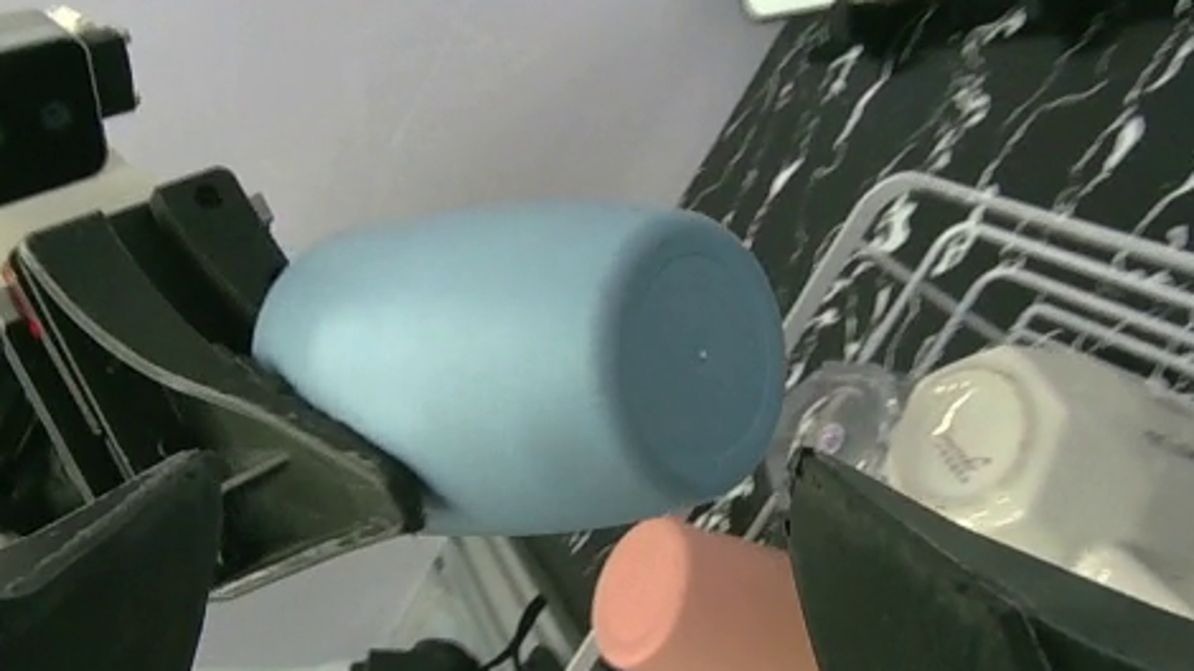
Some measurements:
Input: If an ultrasonic sensor beside the lens pinged both, which echo would return last: the pink cup or the blue tumbler?
Output: the pink cup
Input: To make the blue tumbler as far from the camera as the pink cup, which way would the blue tumbler need to move, toward the camera or away from the camera?
Output: away from the camera
